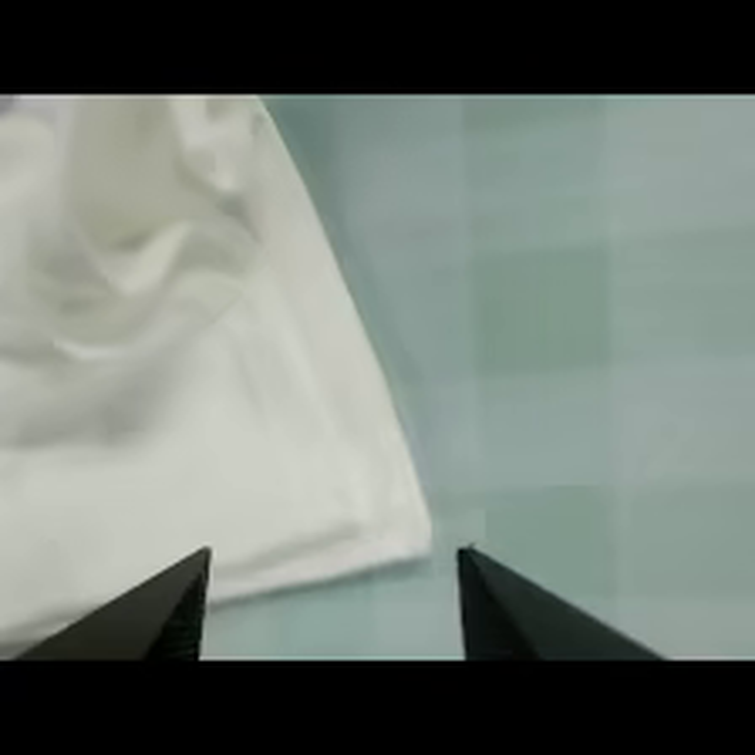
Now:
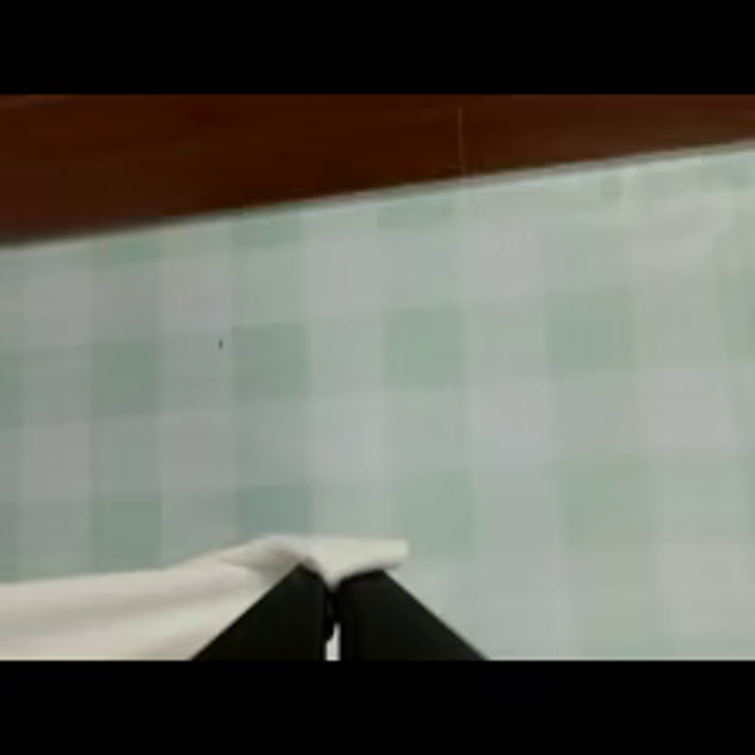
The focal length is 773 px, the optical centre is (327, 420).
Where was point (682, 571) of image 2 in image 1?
[686, 172]
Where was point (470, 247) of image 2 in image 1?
out of view
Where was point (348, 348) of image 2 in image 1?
out of view
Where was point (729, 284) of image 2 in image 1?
out of view
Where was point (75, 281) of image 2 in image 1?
out of view
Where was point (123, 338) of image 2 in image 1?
out of view
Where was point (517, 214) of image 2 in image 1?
out of view
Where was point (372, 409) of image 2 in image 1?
out of view
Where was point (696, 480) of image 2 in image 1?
out of view
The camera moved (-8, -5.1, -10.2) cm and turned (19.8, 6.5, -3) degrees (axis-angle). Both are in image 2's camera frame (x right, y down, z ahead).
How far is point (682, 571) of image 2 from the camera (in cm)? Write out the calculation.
Match in image 1: (686, 172)
Lens distortion: small
Without the rotation = (686, 172) rotated by (-19.8, -6.5, 3) degrees = (576, 467)
Shift in x = 576 − 682 = -106 px
Pixels from centre = 576 − 327 = 249 px
Depth = (focal length × move right − pixels from centre × move ahead) ÷ shift = (773 × (-8) − 249 × (-10.2)) ÷ (-106) = (-6184 − (-2539.8)) ÷ (-106) = -3644.2 ÷ (-106) = 34.4 cm
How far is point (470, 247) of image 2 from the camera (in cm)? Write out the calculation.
Match in image 1: out of view, so can't triangulate
Estimated depth ≈ 37.9 cm
